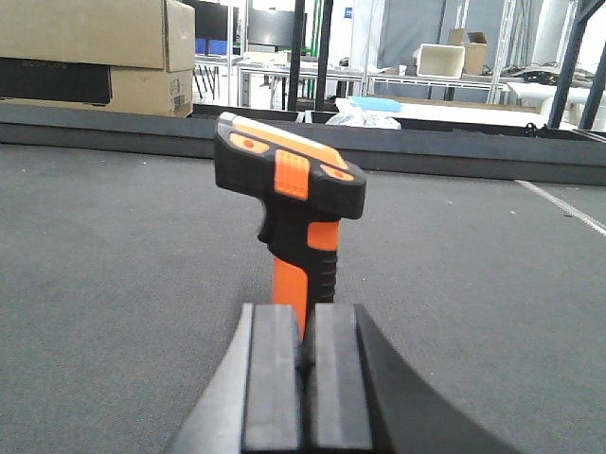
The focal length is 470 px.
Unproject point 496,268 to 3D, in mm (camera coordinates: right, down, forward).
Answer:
(227, 65, 555)

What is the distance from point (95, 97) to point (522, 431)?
914 mm

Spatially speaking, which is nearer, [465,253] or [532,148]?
[465,253]

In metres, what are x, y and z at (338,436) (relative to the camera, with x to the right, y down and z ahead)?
(0.006, 0.036, 0.077)

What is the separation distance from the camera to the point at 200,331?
39.7 cm

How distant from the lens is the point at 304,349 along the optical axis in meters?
0.099

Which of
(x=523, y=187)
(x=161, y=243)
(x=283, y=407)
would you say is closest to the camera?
(x=283, y=407)

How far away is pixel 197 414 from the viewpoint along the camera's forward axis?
80 mm

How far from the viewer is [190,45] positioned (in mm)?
1094

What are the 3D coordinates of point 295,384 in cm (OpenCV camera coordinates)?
(-0.1, 3.3, 8.9)

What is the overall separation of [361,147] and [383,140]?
0.044 m

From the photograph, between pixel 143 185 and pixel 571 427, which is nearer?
pixel 571 427

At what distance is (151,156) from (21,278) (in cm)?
49.3

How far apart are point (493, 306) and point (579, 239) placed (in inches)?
10.82

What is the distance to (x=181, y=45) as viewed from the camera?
1.007 metres

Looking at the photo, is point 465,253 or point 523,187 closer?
point 465,253

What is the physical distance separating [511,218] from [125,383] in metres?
0.606

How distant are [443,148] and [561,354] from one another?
1.937 feet

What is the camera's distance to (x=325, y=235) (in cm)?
30.7

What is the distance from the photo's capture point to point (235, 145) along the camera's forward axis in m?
0.268

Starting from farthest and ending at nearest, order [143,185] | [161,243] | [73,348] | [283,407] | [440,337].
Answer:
[143,185], [161,243], [440,337], [73,348], [283,407]

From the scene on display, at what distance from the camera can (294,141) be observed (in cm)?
29.8

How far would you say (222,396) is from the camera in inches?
3.33
